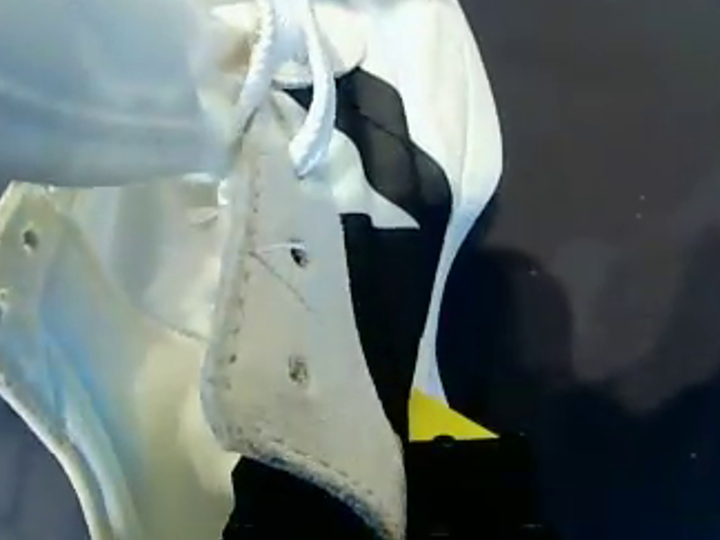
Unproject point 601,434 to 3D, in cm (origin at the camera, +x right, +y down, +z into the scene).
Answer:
(10.9, 7.9, 18.7)

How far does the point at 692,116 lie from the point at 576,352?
136 mm

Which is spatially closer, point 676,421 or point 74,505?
point 676,421

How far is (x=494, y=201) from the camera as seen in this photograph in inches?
7.97

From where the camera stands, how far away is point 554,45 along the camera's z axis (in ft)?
0.66

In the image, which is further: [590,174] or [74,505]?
[74,505]

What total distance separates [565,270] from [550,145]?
58mm

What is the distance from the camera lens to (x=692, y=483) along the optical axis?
176mm

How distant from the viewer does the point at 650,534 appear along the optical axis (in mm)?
178

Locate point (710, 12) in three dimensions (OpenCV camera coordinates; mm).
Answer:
(205, -146, 186)

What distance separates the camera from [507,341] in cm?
19.7

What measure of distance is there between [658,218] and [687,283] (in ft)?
0.12

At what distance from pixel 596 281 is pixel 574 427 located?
0.224 feet

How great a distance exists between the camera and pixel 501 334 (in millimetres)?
198

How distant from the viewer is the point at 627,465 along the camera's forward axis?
184 millimetres

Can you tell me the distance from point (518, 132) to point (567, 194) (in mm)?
37

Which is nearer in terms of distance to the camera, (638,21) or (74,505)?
(638,21)

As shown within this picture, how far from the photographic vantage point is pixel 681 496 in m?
0.18

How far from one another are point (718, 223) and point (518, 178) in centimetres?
11.0

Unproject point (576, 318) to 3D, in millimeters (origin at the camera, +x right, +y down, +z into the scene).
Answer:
(96, 24, 193)

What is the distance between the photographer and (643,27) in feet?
0.63
